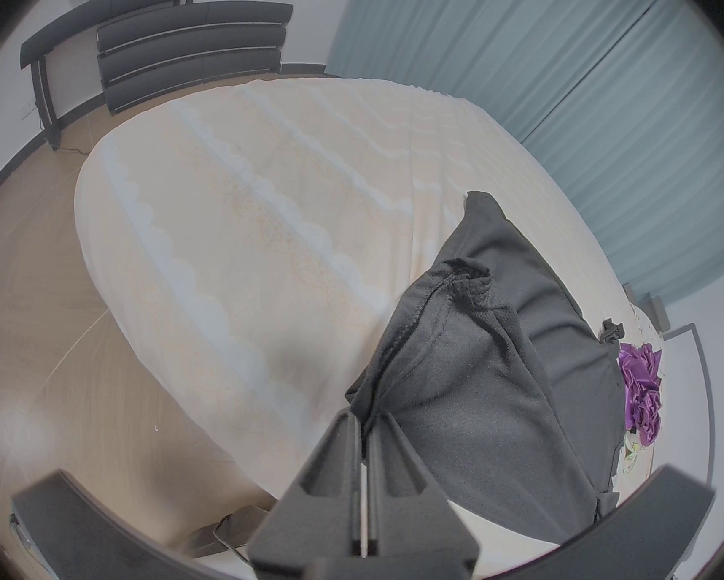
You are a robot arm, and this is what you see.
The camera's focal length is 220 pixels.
> Tell me the distance between the surface at <223, 261> and the surface at <299, 409>.
a. 5 cm
b. 3 cm
c. 14 cm
d. 9 cm
d
> What's the additional depth of the surface at <362, 113> compared with the surface at <213, 281>?
a. 24 cm
b. 41 cm
c. 14 cm
d. 70 cm
c
> What distance separates the surface at <213, 345> from the surface at <186, 392>?
a. 10 cm
b. 3 cm
c. 6 cm
b
